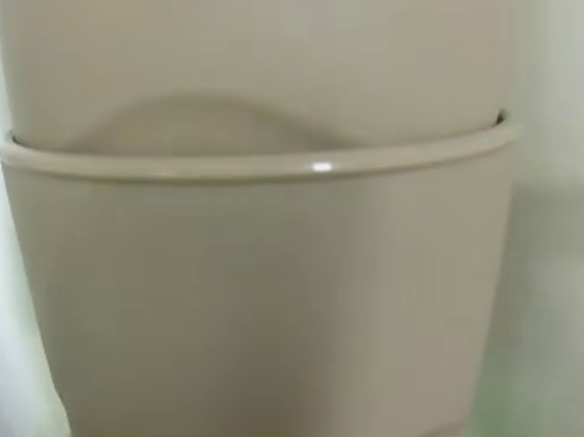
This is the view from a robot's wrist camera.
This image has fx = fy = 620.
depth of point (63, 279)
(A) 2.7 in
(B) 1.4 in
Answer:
A
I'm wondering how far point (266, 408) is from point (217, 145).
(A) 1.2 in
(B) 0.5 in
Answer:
A
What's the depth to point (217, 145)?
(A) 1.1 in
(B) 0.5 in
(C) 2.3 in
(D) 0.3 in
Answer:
C
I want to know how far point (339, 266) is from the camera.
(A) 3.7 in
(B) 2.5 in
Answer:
B
